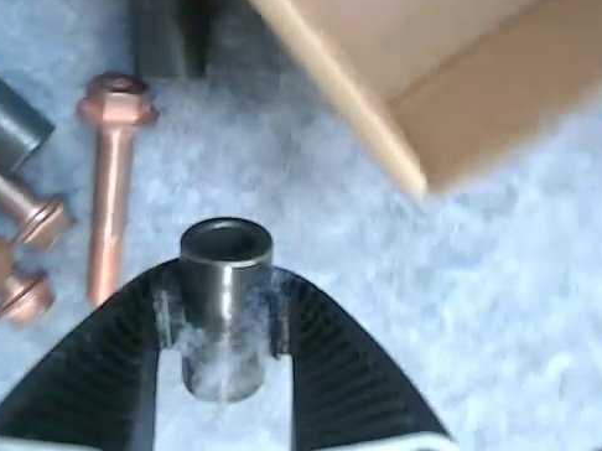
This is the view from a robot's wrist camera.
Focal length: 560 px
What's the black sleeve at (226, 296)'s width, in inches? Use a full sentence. Measured across, the black sleeve at (226, 296) comes to 1.1 in.
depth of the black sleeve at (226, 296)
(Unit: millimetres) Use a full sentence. The depth of the black sleeve at (226, 296) is 109 mm.
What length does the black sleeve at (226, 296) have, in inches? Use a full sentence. The longest visible dimension of the black sleeve at (226, 296) is 1.5 in.
